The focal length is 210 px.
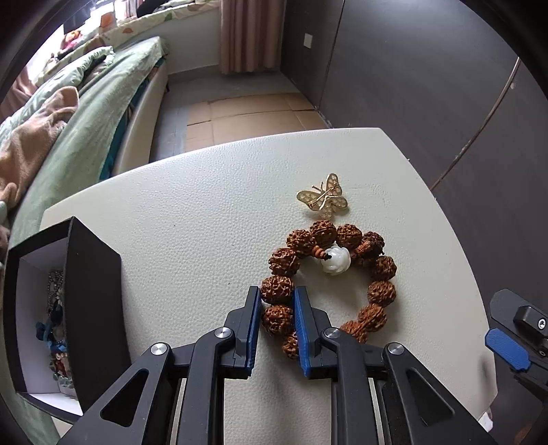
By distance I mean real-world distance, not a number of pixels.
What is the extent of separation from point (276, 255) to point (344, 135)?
0.16 meters

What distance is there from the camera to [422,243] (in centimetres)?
15.1

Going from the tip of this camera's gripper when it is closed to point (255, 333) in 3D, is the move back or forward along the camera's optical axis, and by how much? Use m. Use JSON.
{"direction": "back", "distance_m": 0.044}

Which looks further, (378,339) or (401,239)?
(401,239)

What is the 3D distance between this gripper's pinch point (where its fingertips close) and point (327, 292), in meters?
0.03

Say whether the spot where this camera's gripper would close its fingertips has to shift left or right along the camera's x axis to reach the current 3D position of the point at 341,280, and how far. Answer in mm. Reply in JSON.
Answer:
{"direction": "right", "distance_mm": 44}

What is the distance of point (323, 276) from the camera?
136mm

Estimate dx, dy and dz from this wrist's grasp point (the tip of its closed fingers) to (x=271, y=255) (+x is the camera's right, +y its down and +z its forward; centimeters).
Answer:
(-0.3, -2.3, 1.0)

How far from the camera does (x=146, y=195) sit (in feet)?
0.51

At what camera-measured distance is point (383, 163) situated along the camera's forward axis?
188 mm

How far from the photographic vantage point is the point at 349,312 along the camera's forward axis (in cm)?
12.6

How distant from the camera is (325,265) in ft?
0.43

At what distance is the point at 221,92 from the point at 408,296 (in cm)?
137.9

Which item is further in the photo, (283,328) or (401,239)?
(401,239)

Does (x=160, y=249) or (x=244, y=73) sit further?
(x=244, y=73)

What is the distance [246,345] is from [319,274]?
0.251 ft

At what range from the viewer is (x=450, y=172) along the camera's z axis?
39.3cm

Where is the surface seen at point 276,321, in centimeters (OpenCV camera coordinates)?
(0.0, 4.5, 10.8)

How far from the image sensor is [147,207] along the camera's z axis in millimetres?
150

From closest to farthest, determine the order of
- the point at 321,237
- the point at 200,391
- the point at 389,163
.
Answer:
the point at 200,391 → the point at 321,237 → the point at 389,163

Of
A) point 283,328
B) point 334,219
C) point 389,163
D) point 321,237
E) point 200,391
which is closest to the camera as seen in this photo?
point 200,391

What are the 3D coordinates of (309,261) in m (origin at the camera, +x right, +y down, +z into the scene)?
(0.022, 0.016, 0.139)

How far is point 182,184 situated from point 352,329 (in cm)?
16.7

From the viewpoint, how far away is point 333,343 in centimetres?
7.3

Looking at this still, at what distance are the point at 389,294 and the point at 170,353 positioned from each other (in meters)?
0.13

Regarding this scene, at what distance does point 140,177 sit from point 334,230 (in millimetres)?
176

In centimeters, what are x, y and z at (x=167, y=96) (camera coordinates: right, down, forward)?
(-71.3, -93.8, 102.4)
